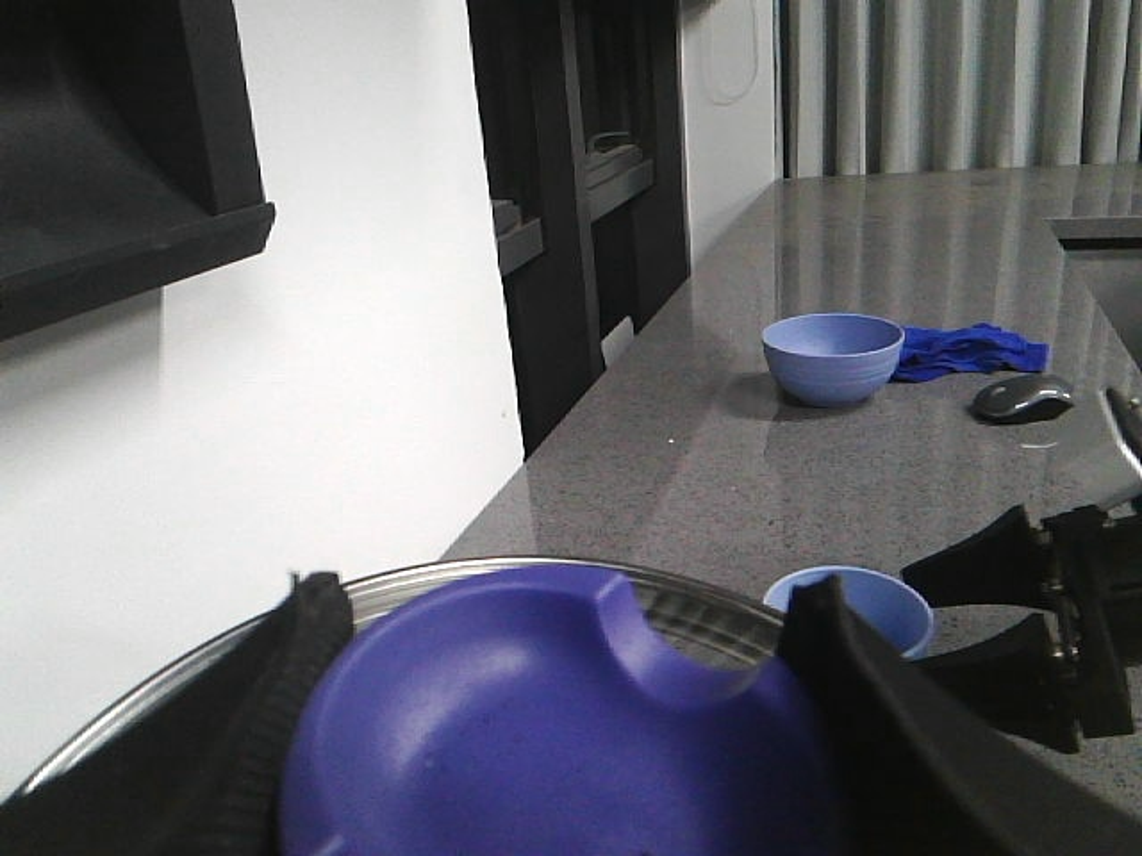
Thinking about their actual sizes, which is smaller, the blue bowl at pixel (810, 373) or the grey mouse at pixel (1017, 400)?
A) the blue bowl
B) the grey mouse
B

If the robot picked up the grey mouse at pixel (1017, 400) and set it down at the blue cup at pixel (885, 601), would the object move farther from the camera or closer to the camera?
A) closer
B) farther
A

To be placed on the blue cloth at pixel (982, 346), does the blue cup at pixel (885, 601) have to go down or up in the frame?
A) up
B) down
A

Toward the blue cloth at pixel (982, 346): must the blue bowl at pixel (810, 373) shift left or right in the frame?
A) right
B) left
A

